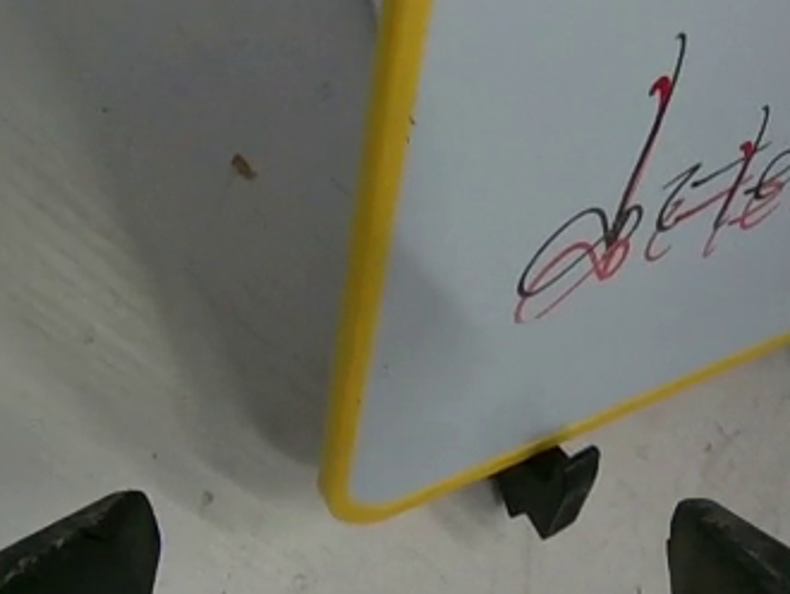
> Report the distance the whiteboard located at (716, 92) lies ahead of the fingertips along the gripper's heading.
~8.6 cm
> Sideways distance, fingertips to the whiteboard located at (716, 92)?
6.0 cm right
